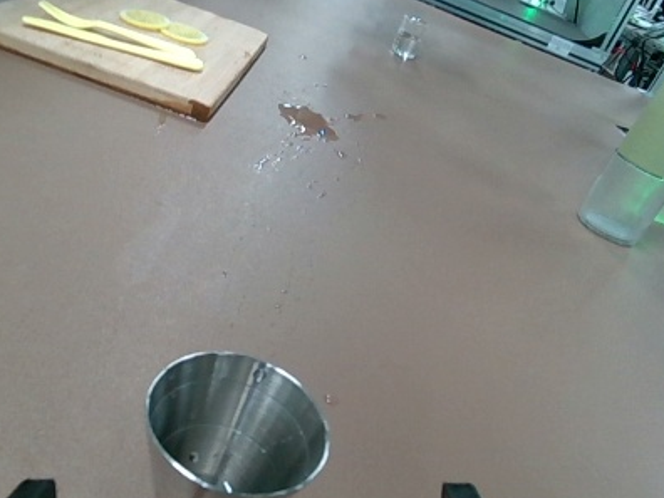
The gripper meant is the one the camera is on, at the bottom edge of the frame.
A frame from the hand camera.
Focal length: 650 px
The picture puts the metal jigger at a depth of 7 inches.
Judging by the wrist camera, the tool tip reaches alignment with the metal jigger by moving up.
